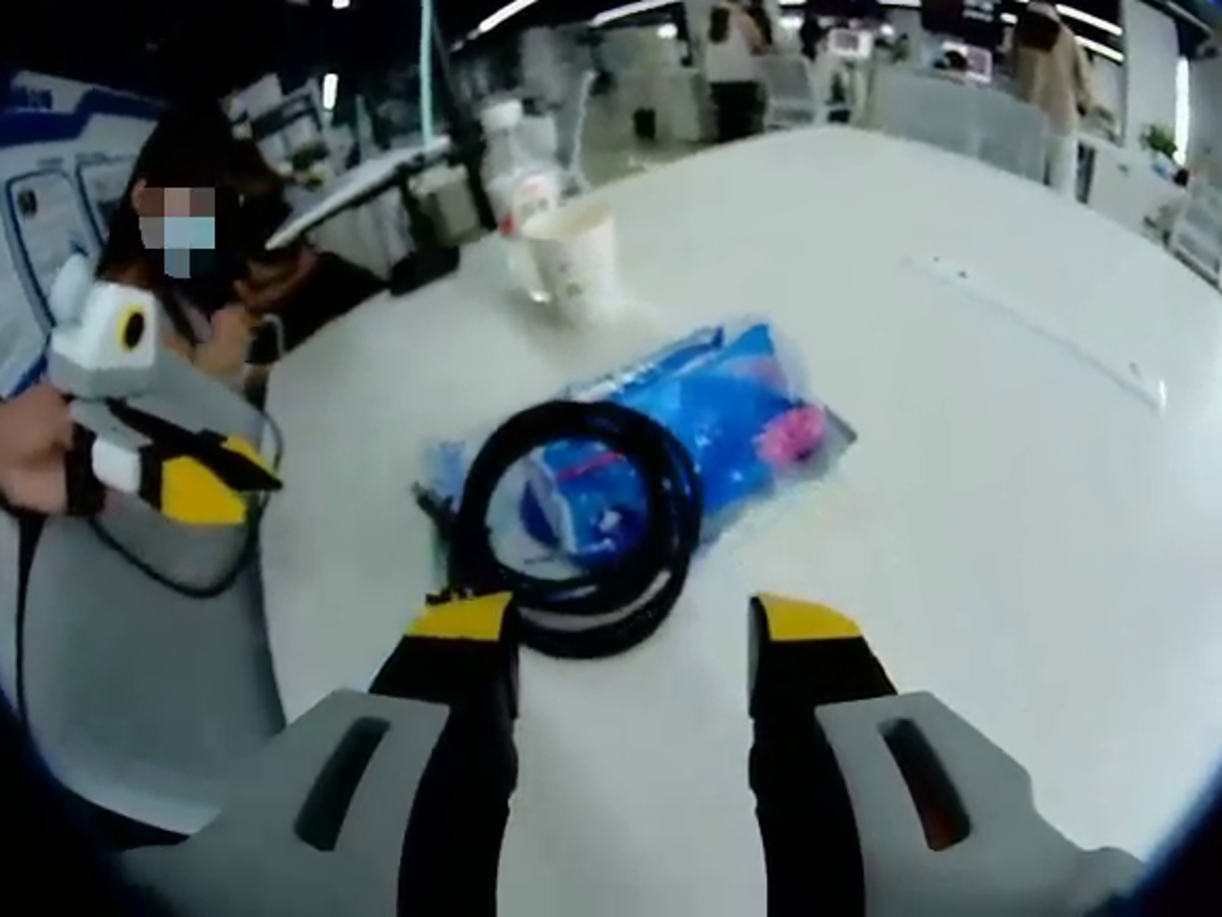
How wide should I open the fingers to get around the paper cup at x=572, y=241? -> 5.6 cm.
